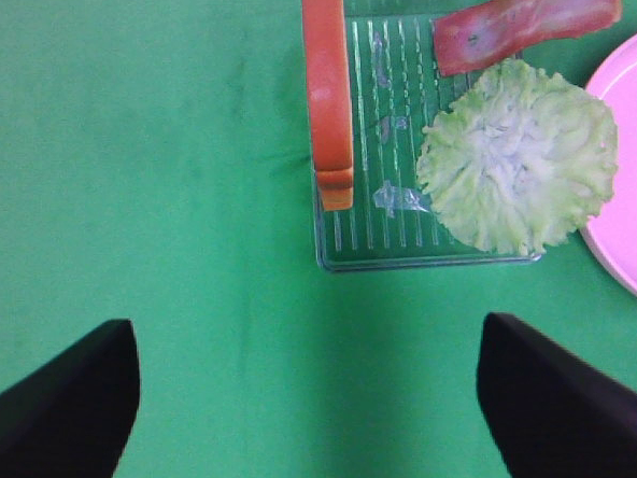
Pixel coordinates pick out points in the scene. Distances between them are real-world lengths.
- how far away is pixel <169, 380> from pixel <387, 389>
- 0.141 metres
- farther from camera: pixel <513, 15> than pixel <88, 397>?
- yep
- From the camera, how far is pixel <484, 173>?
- 0.335 metres
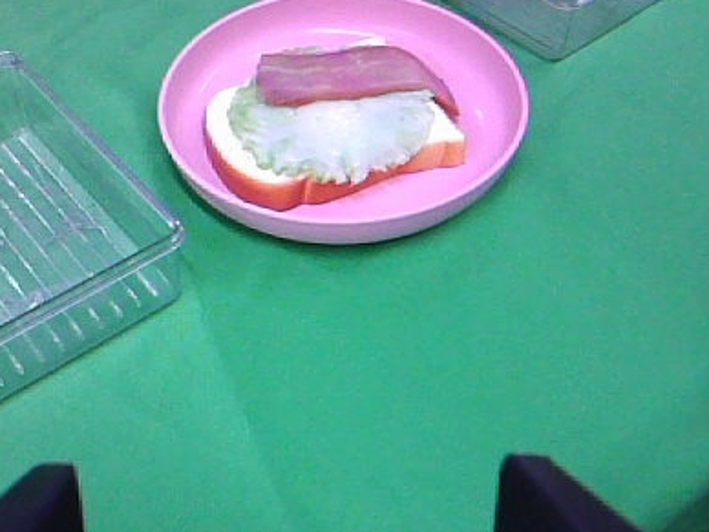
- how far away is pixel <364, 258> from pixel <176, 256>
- 0.103 metres
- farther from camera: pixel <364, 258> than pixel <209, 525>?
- yep
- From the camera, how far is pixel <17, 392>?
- 0.417 metres
